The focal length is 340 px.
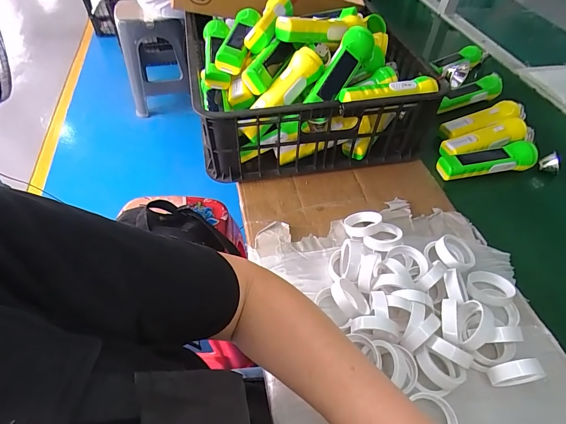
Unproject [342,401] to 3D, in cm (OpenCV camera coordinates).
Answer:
(4.3, 13.7, 24.4)

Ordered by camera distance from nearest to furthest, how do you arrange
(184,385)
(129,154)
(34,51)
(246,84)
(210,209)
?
(184,385) < (246,84) < (210,209) < (34,51) < (129,154)

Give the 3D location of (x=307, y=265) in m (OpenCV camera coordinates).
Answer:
(0.033, 0.073, 0.464)

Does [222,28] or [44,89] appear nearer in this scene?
[222,28]

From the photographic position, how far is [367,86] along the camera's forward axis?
0.497 m

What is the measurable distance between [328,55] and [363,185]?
211mm

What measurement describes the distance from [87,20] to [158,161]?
2.247 ft

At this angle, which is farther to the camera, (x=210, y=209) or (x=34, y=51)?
(x=34, y=51)

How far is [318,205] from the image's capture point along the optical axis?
1.753 feet

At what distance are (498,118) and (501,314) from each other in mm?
360

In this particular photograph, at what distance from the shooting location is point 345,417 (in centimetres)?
24.0

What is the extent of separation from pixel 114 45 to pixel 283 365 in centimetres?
170.6

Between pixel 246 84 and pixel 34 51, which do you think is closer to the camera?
pixel 246 84

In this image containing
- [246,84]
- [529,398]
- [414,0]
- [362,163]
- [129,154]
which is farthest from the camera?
[129,154]

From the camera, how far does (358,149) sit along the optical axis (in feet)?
1.818

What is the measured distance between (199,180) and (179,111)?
1.359 feet

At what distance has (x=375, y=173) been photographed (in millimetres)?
578

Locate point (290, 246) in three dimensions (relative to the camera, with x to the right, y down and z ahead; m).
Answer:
(0.011, 0.049, 0.480)

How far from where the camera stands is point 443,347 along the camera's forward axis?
0.350 m

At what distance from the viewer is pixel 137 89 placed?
1.389 meters

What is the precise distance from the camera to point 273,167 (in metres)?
0.565

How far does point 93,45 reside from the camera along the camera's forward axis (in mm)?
1549

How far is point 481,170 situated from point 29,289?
0.592m
